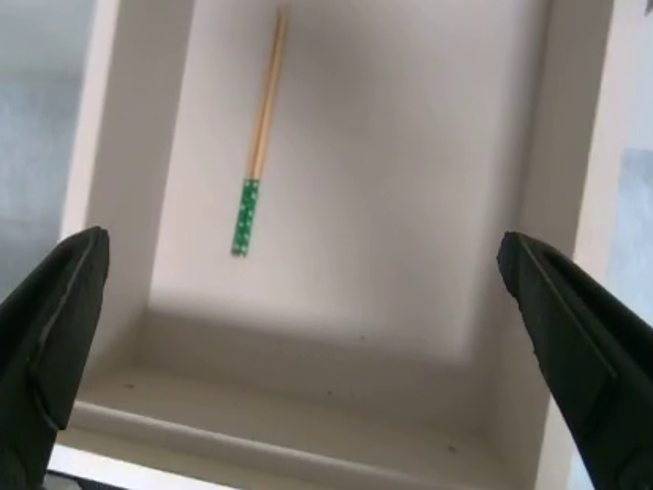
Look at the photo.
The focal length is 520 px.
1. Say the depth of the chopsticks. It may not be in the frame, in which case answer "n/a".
The depth is 48.2 cm.
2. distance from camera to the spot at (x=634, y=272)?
The camera is 79.2 cm from the spot at (x=634, y=272).
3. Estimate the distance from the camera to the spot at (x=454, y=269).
It's roughly 46.9 cm from the lens.
